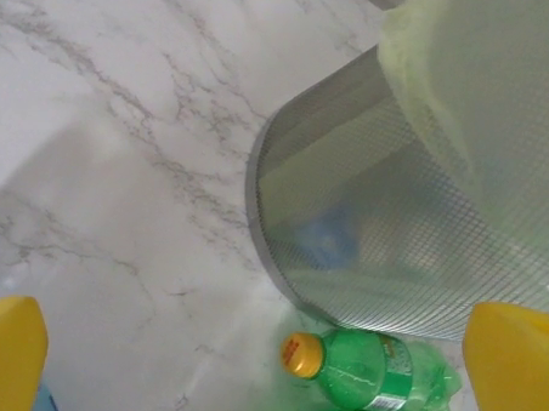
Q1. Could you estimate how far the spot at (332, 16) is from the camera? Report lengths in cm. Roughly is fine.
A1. 48 cm

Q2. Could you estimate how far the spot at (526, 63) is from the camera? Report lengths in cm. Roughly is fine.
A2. 17 cm

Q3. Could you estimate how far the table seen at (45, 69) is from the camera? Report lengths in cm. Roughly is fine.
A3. 30 cm

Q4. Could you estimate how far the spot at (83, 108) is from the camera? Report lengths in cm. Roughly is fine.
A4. 31 cm

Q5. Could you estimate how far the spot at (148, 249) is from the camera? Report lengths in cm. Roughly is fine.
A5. 32 cm

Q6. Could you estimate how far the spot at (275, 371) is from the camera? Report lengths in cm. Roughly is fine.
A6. 37 cm

